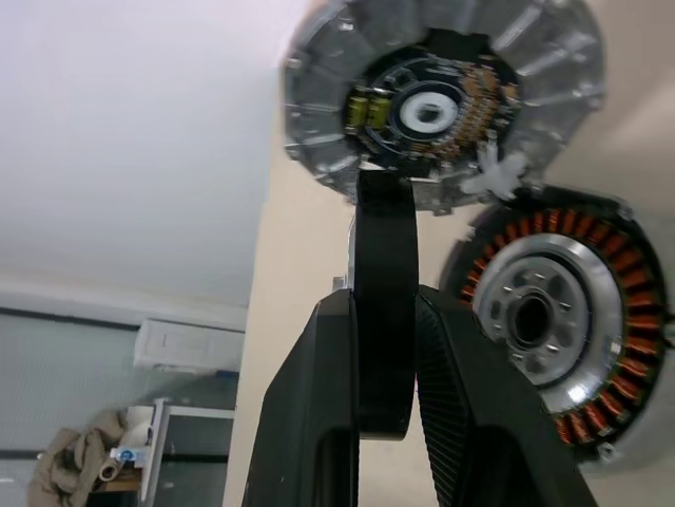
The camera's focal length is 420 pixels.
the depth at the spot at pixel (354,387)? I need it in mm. 64mm
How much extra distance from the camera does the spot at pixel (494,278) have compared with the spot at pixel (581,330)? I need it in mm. 33mm
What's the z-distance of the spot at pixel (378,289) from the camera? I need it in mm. 90mm
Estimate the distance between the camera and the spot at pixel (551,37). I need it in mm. 96mm
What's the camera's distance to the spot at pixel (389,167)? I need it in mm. 132mm
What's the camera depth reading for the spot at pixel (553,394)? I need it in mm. 132mm
